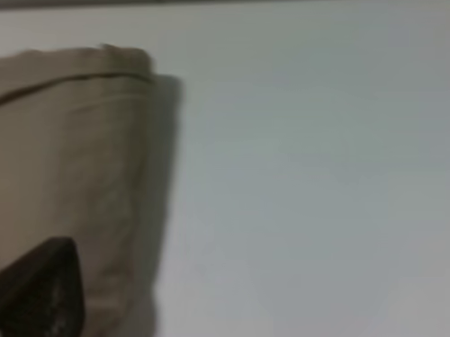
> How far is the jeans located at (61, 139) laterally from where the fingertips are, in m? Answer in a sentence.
For the fingers to line up with the jeans located at (61, 139), the hand should shift 0.164 m to the left.
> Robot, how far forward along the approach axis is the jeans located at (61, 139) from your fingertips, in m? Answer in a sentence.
The forward offset of the jeans located at (61, 139) from the gripper's fingertips along the gripper's pointing direction is 0.287 m.
